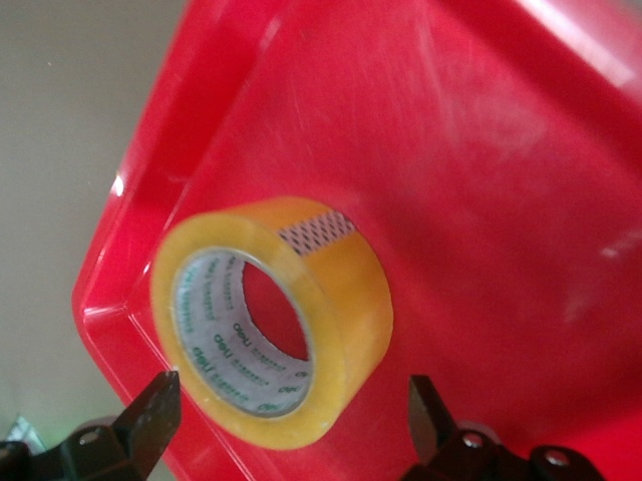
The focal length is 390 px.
From the camera, how far is the tape at pixel (x=270, y=322)? In mm, please. Roughly is fine.
224 millimeters, roughly.
Estimate how far from the lens the surface at (x=551, y=338) is. In mm, please. Roughly is fine.
It's 148 millimeters away.
How far does the camera sit from the surface at (x=100, y=418)? In mm, please. Roughly is fine.
It's roughly 352 millimeters from the lens.
Estimate the true distance between the surface at (x=448, y=196) and the tape at pixel (x=270, y=322). In mm, please. Roughly is fine.
I get 124 millimeters.
If I'm looking through this camera, how far away is the tray at pixel (x=502, y=150)? In mm, please. Roughly is fine.
Close to 142 millimeters.
Okay, the surface at (x=213, y=356) versus the surface at (x=118, y=441): which one's closer to the camera?
Closer: the surface at (x=118, y=441)
Please identify which of the surface at (x=47, y=397) and the surface at (x=448, y=196) is nearest the camera.
Closer: the surface at (x=448, y=196)
how far between the tray at pixel (x=502, y=150) and the surface at (x=47, y=397)
In mm, please. Roughly is fine.
Around 502 millimeters, point to point.
